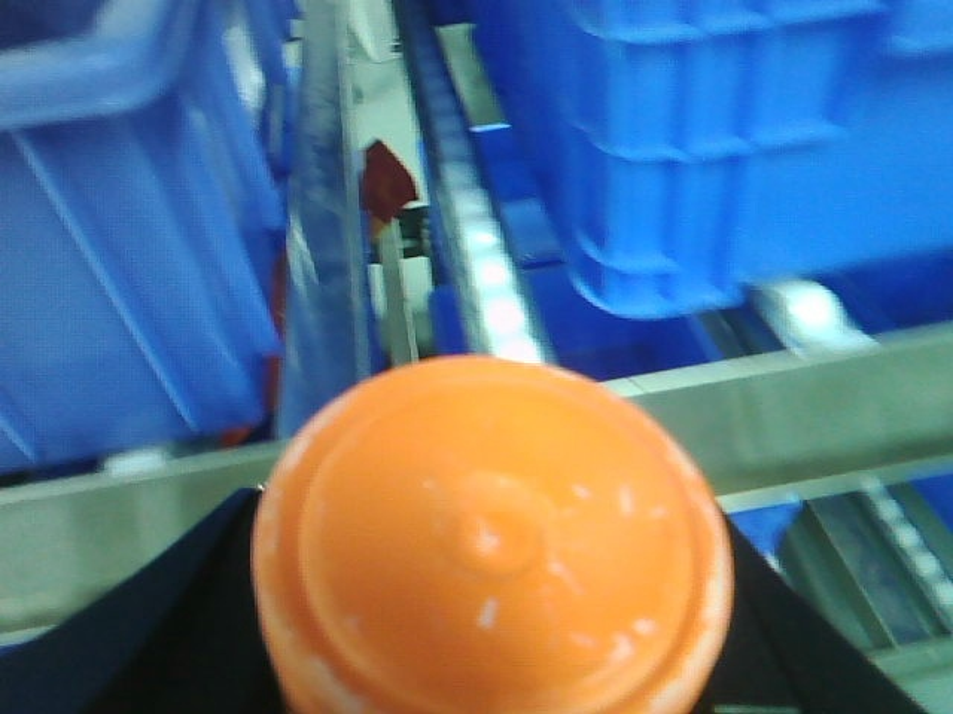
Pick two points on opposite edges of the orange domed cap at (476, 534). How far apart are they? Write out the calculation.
Real span ≈ 5.2 cm
Edges: (253, 534), (725, 534)
Span in the image = 725 − 253 = 472 px
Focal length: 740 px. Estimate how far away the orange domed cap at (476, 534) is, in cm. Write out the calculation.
Depth = focal length × real span ÷ span in the image = 740 × 5.2 ÷ 472 = 8.2 cm
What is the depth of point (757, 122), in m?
0.284
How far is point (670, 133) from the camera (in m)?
0.287
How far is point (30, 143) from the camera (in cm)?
21.2
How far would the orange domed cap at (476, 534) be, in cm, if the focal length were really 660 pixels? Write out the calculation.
Depth = focal length × real span ÷ span in the image = 660 × 5.2 ÷ 472 = 7.3 cm
